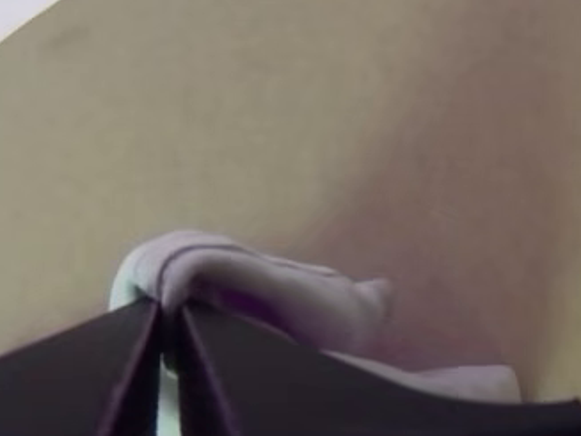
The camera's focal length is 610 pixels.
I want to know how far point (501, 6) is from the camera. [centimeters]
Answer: Around 30.4cm.
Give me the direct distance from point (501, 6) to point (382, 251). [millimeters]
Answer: Around 148mm.
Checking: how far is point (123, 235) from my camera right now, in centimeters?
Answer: Around 32.0cm.
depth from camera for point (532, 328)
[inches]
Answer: Around 10.0in.
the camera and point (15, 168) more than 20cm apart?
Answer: Yes.
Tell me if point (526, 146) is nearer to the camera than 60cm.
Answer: Yes.
